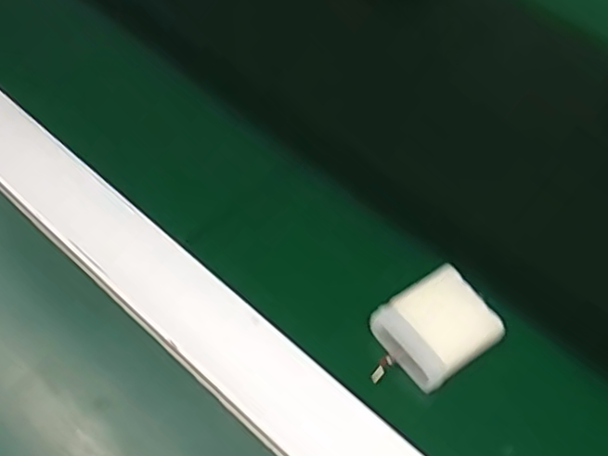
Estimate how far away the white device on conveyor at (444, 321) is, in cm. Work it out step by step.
Edges: (387, 364), (478, 294)
Real span: about 5.4 cm
Span in the image = sqrt((478 - 387)^2 + (364 - 294)^2) = 115 px
Focal length: about 660 px
Distance from the camera = focal length * real span / span in the image = 660 * 5.4 / 115 = 31.0 cm
